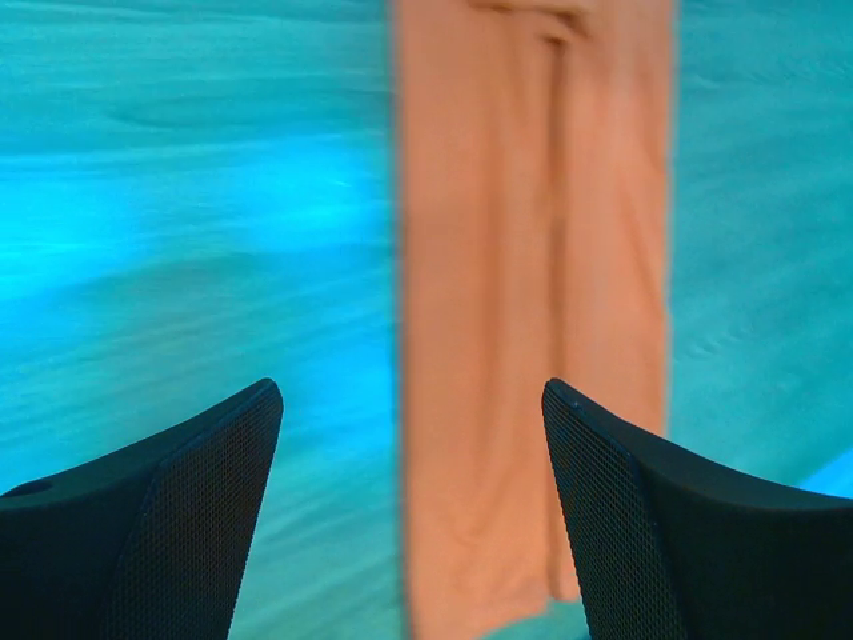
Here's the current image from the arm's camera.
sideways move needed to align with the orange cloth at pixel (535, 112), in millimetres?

right by 73

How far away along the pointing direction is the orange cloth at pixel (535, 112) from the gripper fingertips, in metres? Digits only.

0.232

